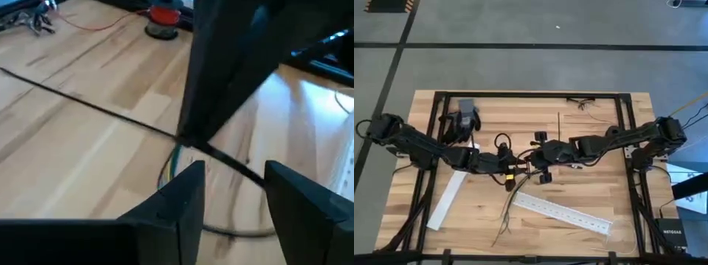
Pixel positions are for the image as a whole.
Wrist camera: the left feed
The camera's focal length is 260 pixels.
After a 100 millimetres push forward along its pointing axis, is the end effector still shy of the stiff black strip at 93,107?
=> Yes
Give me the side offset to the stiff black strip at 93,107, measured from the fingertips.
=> Left 161 millimetres
